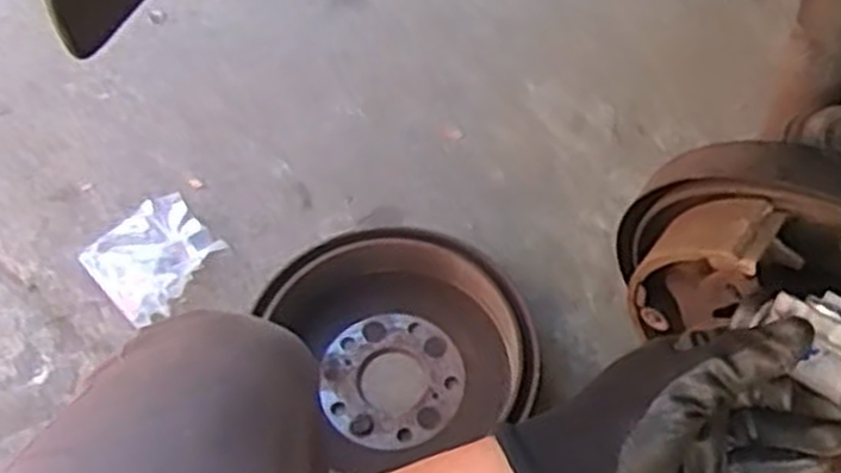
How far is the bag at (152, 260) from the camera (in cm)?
93.3
